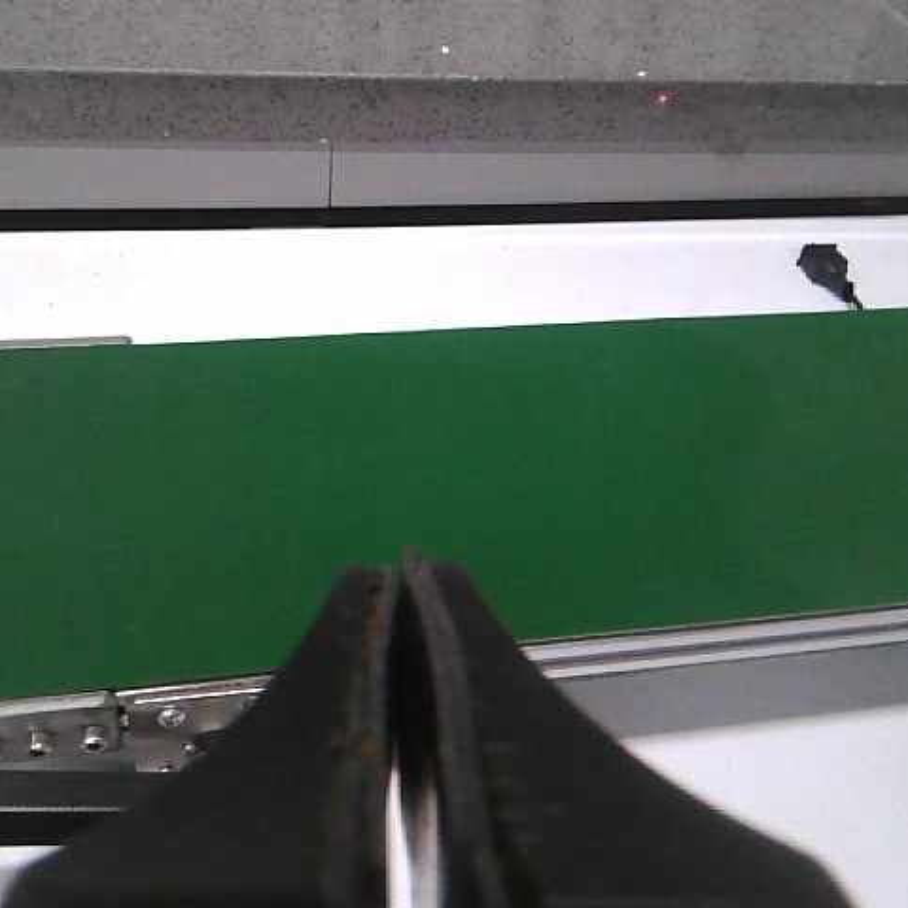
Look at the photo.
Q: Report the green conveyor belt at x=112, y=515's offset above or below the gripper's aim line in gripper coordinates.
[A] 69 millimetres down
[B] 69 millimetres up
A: [A]
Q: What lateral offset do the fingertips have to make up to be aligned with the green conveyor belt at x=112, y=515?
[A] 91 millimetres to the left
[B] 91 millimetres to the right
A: [A]
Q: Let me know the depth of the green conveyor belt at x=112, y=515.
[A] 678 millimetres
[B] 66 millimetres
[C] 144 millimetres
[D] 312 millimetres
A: [D]
